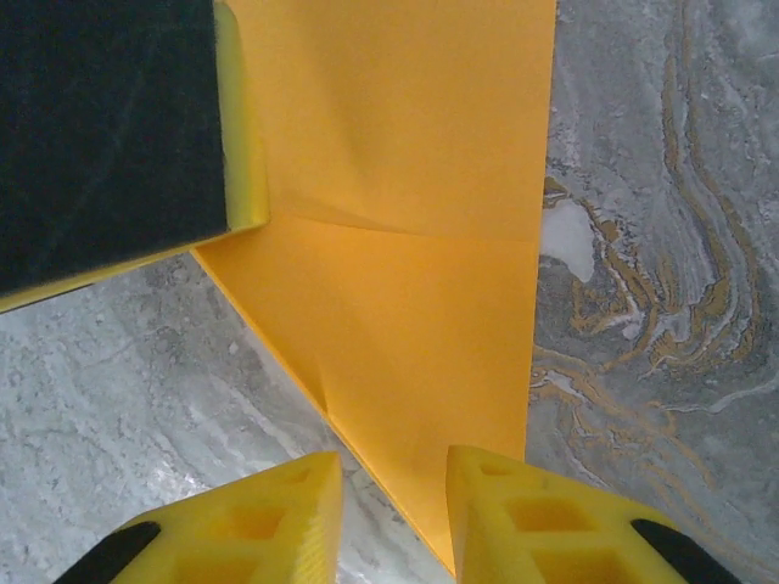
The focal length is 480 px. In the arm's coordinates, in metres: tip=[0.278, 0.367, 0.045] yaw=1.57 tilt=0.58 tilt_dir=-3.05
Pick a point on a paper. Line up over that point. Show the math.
Paper: at (415, 243)
Spot straight below the gripper: (402, 447)
Gap right in the picture: about 0.004 m
Gap up in the picture: about 0.052 m
Picture right, in the arm's axes = (cos(yaw), sin(yaw)) = (cos(1.57), sin(1.57)) = (0.001, 1.000)
Picture up, in the arm's axes = (-sin(yaw), cos(yaw)) = (-1.000, 0.001)
Move = gap right * picture right + gap up * picture up = 0.004 * (0.001, 1.000) + 0.052 * (-1.000, 0.001) = (-0.052, 0.004) m
Goal = tip + move = (0.278, 0.367) + (-0.052, 0.004) = (0.226, 0.371) m
Length of the move = sqrt((-0.052)^2 + 0.004^2) = 0.052 m
Lined up already (within 0.02 m)? 0.052 >= 0.02, so no
